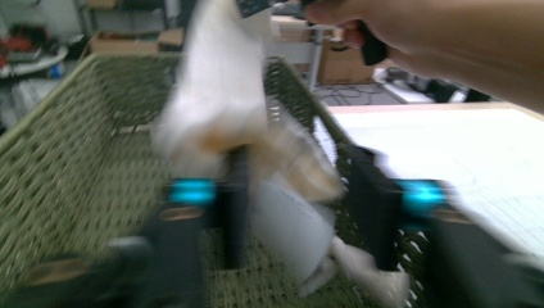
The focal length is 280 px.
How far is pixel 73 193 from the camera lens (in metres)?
0.28

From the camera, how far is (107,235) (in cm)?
26.9

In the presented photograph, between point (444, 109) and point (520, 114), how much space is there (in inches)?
6.95

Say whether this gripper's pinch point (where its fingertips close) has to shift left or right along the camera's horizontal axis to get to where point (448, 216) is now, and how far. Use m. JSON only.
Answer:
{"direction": "right", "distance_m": 0.032}

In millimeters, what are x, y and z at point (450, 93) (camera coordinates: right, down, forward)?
(1465, -501, 2267)

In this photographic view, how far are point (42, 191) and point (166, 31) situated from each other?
2.78m

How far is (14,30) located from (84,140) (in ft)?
10.17

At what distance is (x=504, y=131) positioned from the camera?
540 millimetres

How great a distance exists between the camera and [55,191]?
0.801ft

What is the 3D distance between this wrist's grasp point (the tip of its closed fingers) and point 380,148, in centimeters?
37.9

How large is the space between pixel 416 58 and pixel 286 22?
136.9 cm

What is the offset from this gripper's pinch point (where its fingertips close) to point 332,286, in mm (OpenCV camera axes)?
(43, 108, 127)

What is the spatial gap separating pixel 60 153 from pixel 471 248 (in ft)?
1.02

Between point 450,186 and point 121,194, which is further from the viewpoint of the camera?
point 450,186

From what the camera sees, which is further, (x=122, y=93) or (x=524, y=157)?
(x=524, y=157)

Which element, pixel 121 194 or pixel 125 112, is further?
pixel 125 112

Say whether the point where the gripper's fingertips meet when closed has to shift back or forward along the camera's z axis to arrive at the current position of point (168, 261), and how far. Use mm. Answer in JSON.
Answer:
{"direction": "back", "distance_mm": 62}

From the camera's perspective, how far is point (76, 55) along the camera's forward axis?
100.25 inches

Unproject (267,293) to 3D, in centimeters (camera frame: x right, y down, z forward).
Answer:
(-0.4, 11.7, 23.2)

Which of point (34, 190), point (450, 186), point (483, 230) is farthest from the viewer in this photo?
point (450, 186)

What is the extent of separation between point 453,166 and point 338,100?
1.94 meters

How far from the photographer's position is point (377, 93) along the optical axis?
2.50 meters

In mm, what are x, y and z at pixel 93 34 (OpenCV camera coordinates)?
(-1698, -1138, 2615)

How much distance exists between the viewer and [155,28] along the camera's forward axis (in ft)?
9.14

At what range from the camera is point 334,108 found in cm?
58.1

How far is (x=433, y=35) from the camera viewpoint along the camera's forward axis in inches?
8.01

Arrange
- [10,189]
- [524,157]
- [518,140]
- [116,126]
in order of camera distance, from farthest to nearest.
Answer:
1. [518,140]
2. [524,157]
3. [116,126]
4. [10,189]
